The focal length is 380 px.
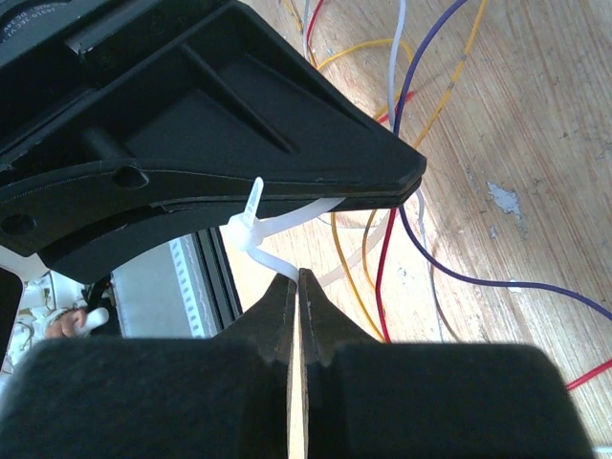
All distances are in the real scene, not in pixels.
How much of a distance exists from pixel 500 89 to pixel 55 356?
0.163 meters

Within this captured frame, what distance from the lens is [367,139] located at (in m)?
0.110

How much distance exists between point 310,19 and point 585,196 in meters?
0.178

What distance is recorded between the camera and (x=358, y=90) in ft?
0.664

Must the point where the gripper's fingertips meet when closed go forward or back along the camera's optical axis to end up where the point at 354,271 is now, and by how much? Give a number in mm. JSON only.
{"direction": "forward", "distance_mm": 73}

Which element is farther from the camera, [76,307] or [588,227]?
[76,307]

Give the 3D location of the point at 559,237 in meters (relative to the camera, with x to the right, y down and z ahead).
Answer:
(0.092, 0.002, 0.136)

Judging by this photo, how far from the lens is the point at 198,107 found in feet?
0.391

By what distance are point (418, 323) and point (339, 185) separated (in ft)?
0.372

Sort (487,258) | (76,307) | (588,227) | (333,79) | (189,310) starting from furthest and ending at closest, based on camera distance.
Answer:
(76,307) → (189,310) → (333,79) → (487,258) → (588,227)

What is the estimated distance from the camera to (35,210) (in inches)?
3.97

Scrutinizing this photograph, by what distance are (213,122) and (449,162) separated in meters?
0.105

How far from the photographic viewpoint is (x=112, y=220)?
4.71 inches

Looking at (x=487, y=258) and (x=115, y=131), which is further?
(x=487, y=258)

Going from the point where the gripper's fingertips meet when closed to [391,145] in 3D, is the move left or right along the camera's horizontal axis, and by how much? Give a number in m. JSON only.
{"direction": "right", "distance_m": 0.030}

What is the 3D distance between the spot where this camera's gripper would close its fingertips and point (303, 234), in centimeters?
10.9

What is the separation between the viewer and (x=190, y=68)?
11.6cm

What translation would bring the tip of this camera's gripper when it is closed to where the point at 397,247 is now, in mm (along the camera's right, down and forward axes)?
(52, -10, 46)

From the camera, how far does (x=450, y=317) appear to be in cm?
17.4

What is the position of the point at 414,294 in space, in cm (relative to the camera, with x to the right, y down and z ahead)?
(5.3, 3.1, 18.9)

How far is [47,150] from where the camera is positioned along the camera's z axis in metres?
0.103

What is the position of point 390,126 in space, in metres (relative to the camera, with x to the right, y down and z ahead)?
(0.041, -0.053, 0.188)

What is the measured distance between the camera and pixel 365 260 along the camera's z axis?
21.3cm

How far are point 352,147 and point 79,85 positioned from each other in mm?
82

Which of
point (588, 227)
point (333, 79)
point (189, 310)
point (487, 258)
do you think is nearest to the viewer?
point (588, 227)

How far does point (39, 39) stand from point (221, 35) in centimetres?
5.0

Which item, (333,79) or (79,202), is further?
(333,79)
